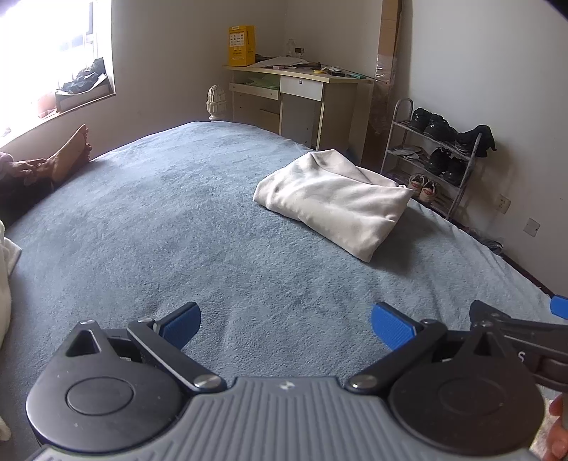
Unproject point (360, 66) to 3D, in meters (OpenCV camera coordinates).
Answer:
(0.444, -1.045, 1.275)

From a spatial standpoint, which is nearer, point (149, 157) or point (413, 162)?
point (149, 157)

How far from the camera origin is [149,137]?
81.9cm

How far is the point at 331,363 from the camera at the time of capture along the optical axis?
0.287 m

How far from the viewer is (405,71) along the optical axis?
1138 millimetres

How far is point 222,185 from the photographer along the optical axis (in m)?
0.571

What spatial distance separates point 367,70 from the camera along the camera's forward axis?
4.129ft

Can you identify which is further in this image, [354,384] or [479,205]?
[479,205]

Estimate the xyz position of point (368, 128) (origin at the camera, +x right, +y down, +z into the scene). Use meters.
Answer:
(0.480, -0.663, 1.386)

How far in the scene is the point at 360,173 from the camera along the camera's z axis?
0.549 meters

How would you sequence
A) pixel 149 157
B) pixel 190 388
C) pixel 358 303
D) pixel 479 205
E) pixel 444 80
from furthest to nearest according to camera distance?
pixel 479 205
pixel 444 80
pixel 149 157
pixel 358 303
pixel 190 388

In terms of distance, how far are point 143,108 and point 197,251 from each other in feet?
4.424

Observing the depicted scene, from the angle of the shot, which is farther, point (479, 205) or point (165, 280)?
point (479, 205)

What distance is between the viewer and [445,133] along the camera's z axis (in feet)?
3.315

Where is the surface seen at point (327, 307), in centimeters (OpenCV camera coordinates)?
(5.6, 8.7, 34.5)

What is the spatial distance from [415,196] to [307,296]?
3.818 ft

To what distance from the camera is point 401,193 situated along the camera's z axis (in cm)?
49.3

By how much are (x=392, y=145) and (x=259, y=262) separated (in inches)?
51.48

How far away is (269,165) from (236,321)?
1.478 ft

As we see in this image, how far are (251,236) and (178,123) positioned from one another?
4.540ft

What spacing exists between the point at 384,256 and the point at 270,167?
0.373 meters

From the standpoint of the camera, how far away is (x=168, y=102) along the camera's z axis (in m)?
1.322

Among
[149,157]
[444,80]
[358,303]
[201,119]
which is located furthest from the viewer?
[201,119]
